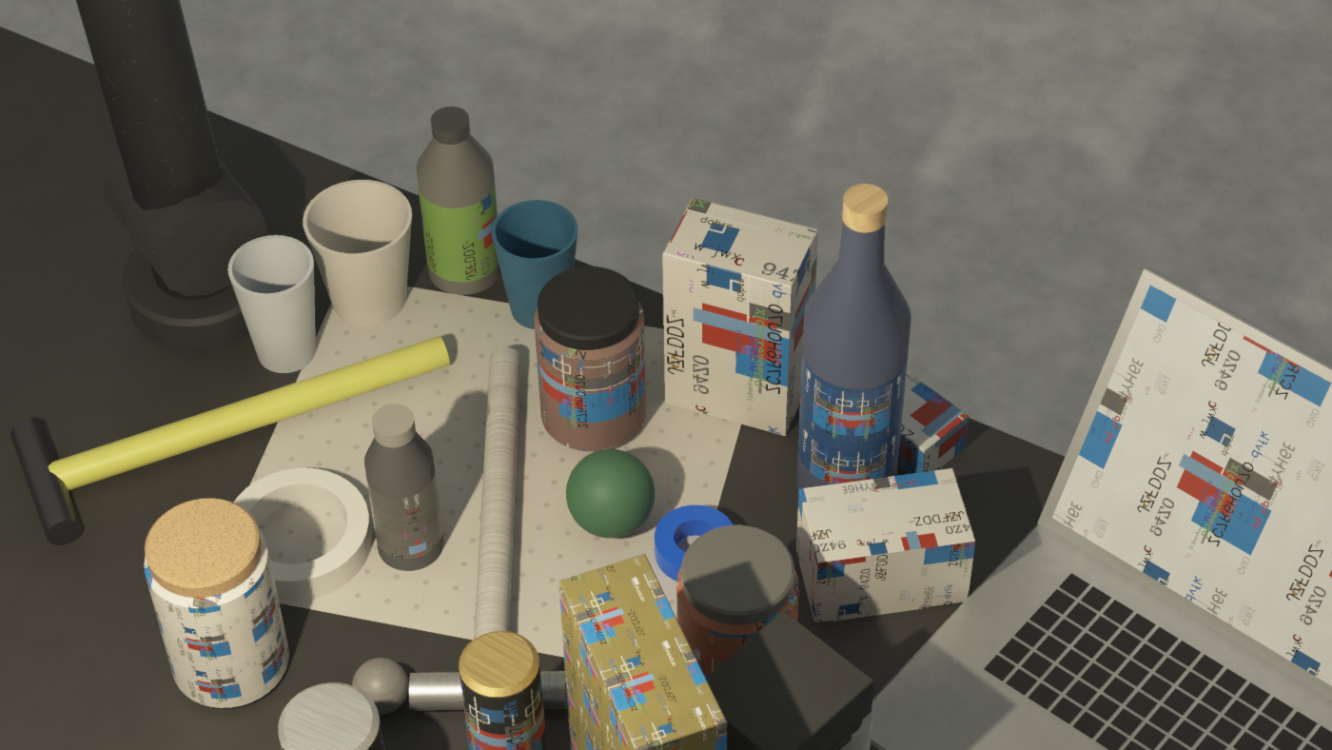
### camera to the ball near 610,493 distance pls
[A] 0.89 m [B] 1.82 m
B

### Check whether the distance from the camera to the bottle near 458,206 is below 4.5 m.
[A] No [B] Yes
B

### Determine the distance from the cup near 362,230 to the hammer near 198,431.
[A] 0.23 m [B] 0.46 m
A

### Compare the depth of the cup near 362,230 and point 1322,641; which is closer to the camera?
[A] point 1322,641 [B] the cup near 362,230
A

